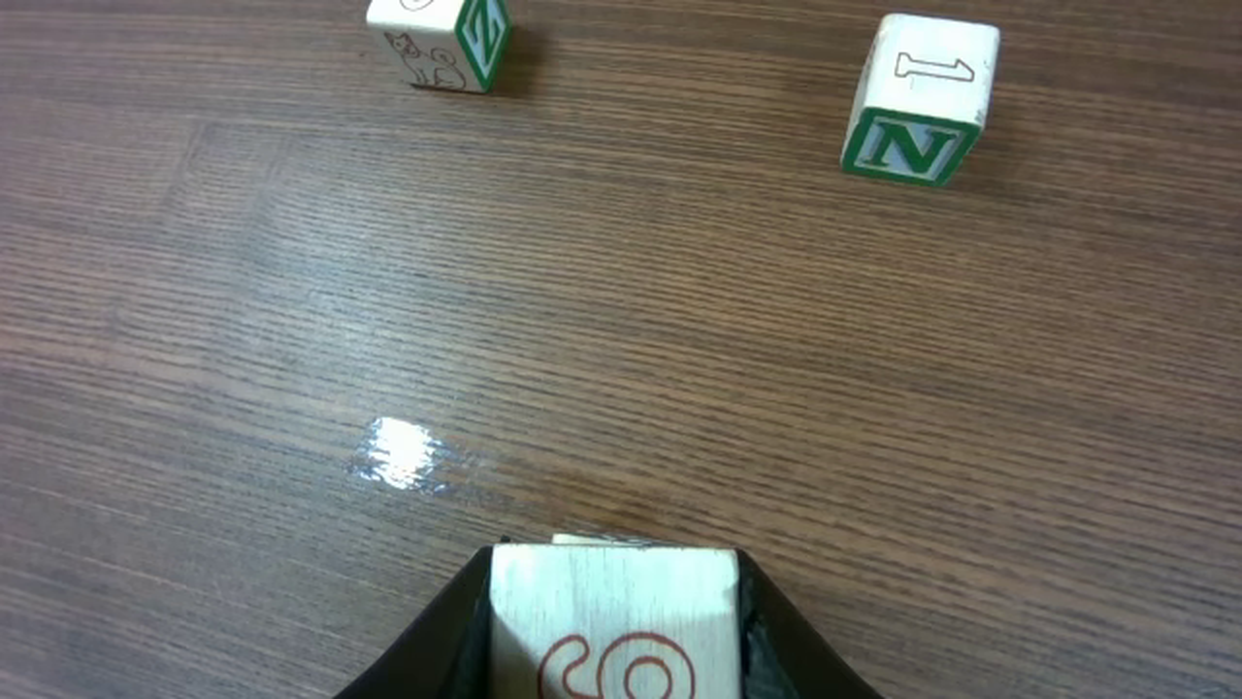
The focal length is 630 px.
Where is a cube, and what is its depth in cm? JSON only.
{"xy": [924, 86], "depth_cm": 16.2}
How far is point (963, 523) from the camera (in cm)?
15.8
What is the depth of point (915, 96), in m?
0.16
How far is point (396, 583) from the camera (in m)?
0.17
